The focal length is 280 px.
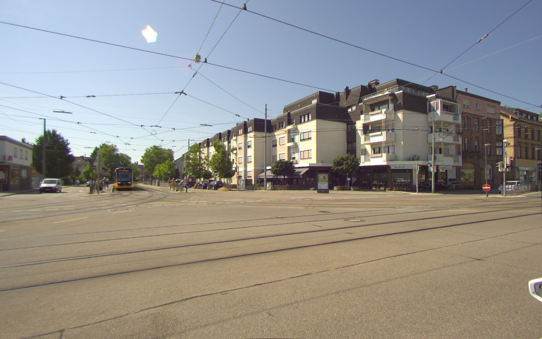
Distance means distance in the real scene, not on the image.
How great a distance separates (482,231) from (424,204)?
8.27 meters

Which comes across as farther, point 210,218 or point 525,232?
point 210,218

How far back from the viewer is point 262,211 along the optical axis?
12243mm

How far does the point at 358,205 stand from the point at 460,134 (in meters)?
37.2

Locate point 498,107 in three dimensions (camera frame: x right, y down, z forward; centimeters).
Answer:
(4272, -1168, 5275)

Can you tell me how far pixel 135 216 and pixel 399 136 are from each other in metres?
33.5

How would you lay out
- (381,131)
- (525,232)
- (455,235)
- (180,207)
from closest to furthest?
1. (455,235)
2. (525,232)
3. (180,207)
4. (381,131)

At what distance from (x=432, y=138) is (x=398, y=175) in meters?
6.68

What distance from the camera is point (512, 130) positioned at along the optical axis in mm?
51793

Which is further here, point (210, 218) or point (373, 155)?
point (373, 155)

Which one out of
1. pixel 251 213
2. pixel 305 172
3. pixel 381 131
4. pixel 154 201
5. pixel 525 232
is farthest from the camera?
pixel 305 172

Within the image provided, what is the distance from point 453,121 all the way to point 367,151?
12857 millimetres

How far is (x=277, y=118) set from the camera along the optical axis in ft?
163

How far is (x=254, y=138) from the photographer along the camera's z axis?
5171 cm

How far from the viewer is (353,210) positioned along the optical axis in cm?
1270

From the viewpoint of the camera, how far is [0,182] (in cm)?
3800

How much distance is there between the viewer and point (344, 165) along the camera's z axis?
36.1 m

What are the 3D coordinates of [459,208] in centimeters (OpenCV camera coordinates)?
(917, 173, 1367)

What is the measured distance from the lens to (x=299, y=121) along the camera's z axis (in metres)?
44.6

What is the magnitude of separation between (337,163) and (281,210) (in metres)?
25.9

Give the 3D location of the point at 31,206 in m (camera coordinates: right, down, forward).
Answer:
(-12.89, 1.80, 14.85)

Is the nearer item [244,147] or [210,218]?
[210,218]

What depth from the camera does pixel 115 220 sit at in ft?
31.4
